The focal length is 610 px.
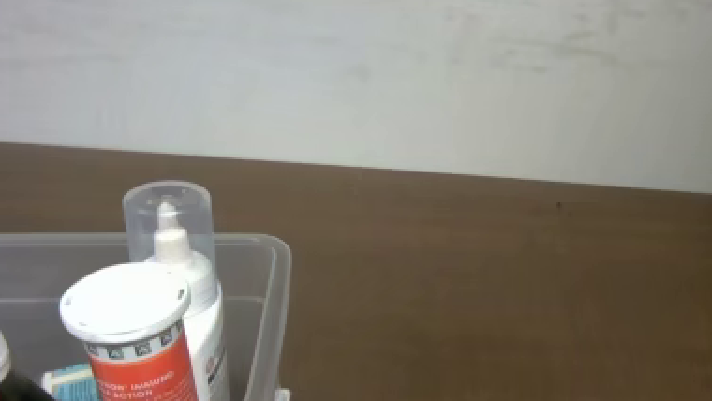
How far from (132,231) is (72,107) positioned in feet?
1.567

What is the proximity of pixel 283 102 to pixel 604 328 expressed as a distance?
1.235 ft

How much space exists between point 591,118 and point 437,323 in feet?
0.963

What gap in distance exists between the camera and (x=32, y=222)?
1.735 feet

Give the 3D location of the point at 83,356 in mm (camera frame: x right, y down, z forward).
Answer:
(-134, 79, 321)

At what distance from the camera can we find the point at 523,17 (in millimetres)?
544

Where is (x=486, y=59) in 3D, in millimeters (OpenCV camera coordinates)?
(123, -132, 565)

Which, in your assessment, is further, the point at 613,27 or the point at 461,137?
the point at 461,137

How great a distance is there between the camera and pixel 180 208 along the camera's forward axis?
9.12 inches

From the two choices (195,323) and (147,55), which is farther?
(147,55)

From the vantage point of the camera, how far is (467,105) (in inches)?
23.14

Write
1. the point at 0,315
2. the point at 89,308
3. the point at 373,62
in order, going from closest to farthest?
the point at 89,308, the point at 0,315, the point at 373,62

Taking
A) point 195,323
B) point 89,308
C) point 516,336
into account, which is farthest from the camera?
point 516,336

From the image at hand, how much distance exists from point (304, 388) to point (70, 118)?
44.8cm

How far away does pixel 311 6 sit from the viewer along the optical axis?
1.891 feet

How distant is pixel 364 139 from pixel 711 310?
0.357m

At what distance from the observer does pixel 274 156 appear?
64.5 centimetres

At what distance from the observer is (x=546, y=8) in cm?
53.7

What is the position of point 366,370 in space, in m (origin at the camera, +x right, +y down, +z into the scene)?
(0.007, 0.101, 0.359)

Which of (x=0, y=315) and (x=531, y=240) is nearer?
(x=0, y=315)

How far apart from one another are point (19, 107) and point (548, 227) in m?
0.534

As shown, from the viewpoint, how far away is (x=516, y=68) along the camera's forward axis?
0.564 meters

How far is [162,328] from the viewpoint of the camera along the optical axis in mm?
179
